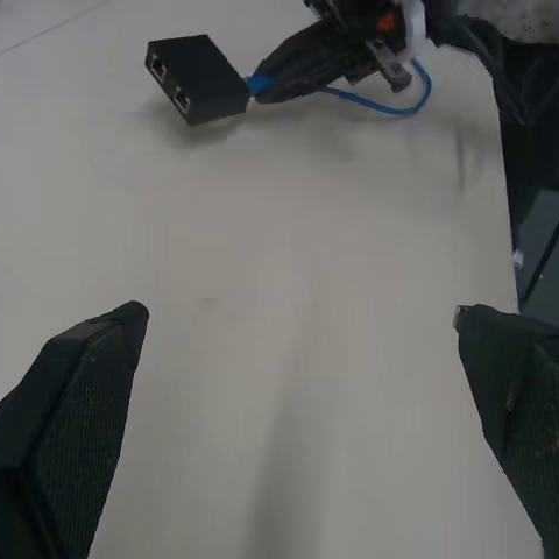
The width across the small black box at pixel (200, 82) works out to 6 centimetres.
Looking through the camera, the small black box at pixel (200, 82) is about 29 centimetres away.
